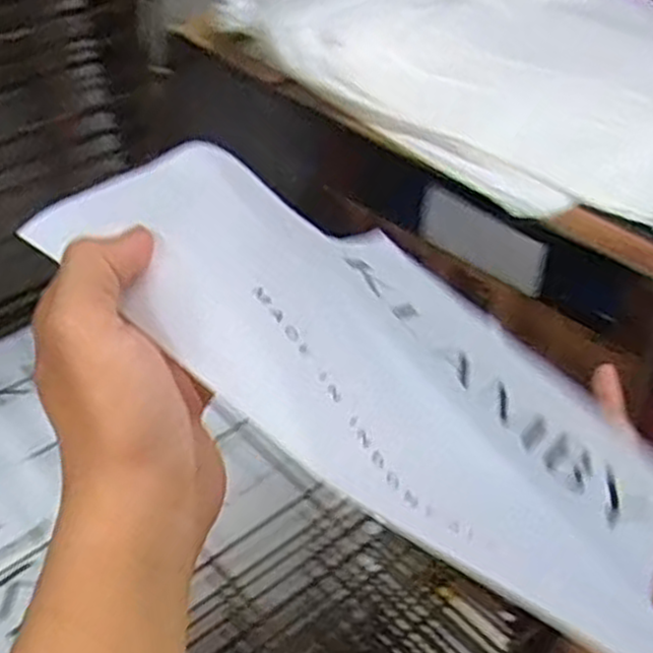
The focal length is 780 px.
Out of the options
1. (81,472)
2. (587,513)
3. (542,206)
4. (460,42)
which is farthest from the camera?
(460,42)

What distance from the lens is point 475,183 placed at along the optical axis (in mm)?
697

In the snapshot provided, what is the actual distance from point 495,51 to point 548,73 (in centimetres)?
6.3

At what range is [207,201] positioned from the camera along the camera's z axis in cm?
30.7

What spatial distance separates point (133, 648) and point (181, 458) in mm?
59

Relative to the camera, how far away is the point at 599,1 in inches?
37.42

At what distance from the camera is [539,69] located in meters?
0.799

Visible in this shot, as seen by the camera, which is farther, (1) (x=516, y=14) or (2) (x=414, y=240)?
(2) (x=414, y=240)

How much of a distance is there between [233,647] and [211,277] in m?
0.523

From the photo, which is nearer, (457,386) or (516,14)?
(457,386)

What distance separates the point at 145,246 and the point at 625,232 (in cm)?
46.4

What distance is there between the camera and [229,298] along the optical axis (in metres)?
0.270

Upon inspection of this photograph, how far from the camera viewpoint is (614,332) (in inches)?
45.79

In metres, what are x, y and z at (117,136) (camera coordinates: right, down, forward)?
(-0.240, -0.215, 0.905)

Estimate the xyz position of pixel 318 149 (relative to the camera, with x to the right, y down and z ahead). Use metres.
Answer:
(-0.011, -0.228, 1.034)

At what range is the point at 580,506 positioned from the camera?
476 millimetres

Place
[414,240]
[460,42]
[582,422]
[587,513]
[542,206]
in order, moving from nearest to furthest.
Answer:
[587,513]
[582,422]
[542,206]
[460,42]
[414,240]

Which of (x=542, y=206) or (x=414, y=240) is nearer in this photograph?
(x=542, y=206)

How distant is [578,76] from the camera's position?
0.785m

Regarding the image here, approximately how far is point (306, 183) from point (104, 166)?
31.2 centimetres

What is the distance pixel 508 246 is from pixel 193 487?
0.803 m

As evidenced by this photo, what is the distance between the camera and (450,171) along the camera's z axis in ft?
2.352

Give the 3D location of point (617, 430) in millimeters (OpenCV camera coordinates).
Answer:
(205, 74, 547)
